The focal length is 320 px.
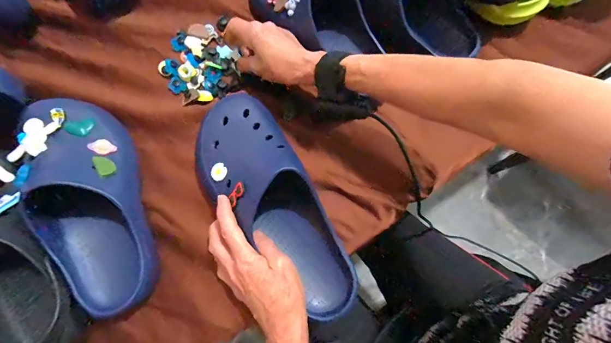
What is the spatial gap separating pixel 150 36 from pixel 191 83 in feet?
0.355

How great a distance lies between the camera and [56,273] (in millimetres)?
350

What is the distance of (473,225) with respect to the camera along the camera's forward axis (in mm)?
1042

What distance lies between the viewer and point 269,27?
398mm

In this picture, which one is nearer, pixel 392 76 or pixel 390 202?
pixel 392 76

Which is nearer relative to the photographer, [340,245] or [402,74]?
[402,74]

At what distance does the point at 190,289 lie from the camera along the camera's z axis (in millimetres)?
394

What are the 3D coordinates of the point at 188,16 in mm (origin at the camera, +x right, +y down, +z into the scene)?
(-181, -241, 497)

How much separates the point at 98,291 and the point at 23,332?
11.6 centimetres

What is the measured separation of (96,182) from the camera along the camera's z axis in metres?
0.355

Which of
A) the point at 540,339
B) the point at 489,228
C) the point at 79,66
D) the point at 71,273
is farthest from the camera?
the point at 489,228

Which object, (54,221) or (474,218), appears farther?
(474,218)

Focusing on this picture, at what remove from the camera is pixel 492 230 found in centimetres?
103.0

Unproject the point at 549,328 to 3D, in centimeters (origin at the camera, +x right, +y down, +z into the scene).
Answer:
(15.9, 10.2, 20.9)

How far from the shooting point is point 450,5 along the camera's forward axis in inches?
17.38

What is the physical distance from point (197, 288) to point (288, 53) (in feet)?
1.004

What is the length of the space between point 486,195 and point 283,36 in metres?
0.967

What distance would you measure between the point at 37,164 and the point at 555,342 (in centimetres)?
49.7

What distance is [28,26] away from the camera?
456mm

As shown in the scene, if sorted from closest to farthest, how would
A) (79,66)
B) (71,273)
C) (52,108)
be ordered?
(71,273), (52,108), (79,66)

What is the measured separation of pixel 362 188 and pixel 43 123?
1.306ft

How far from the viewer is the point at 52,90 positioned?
0.453m

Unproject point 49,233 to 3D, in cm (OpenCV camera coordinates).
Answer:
(-28.2, 6.8, 35.3)
